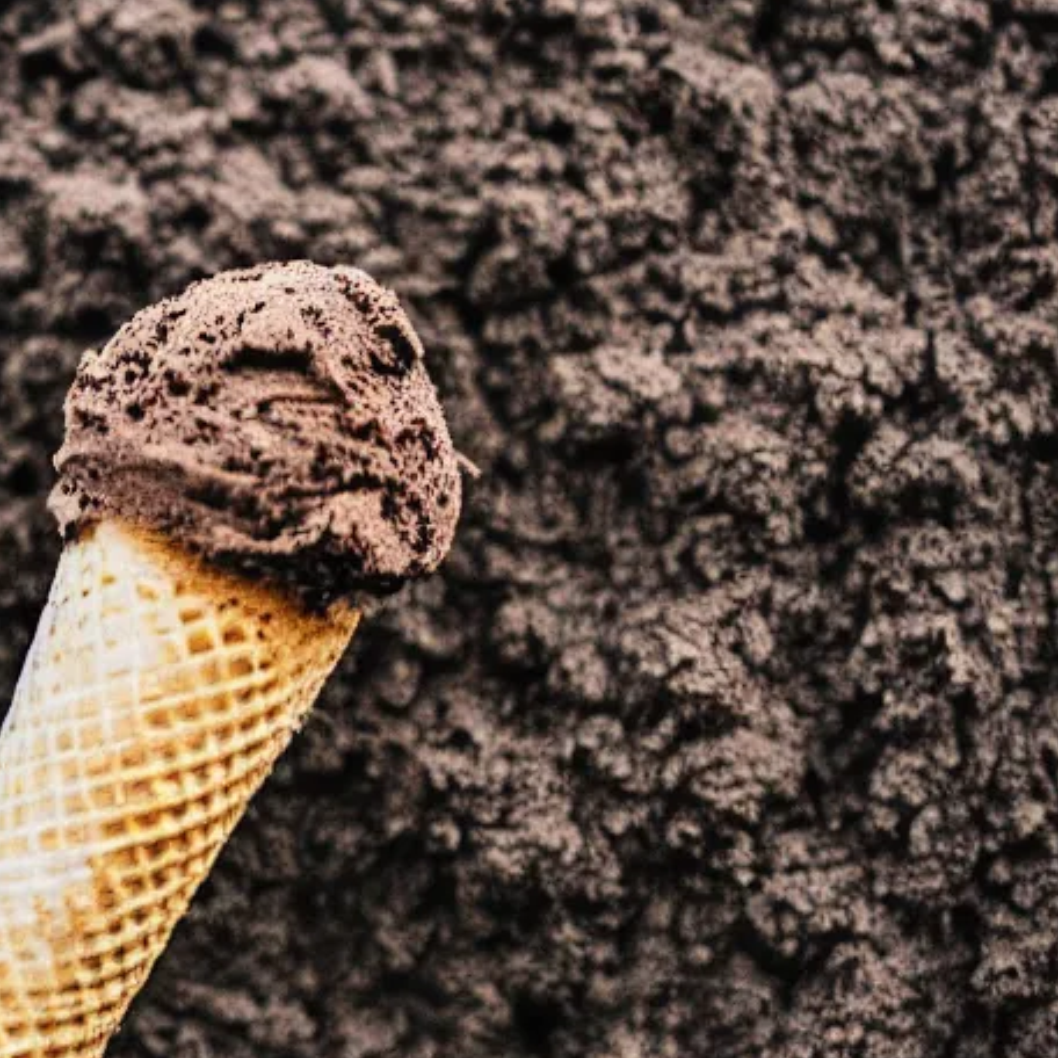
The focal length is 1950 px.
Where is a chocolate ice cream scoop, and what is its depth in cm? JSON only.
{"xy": [270, 435], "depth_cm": 29.3}
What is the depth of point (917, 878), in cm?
36.4
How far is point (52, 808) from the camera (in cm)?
29.8
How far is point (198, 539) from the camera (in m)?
0.295
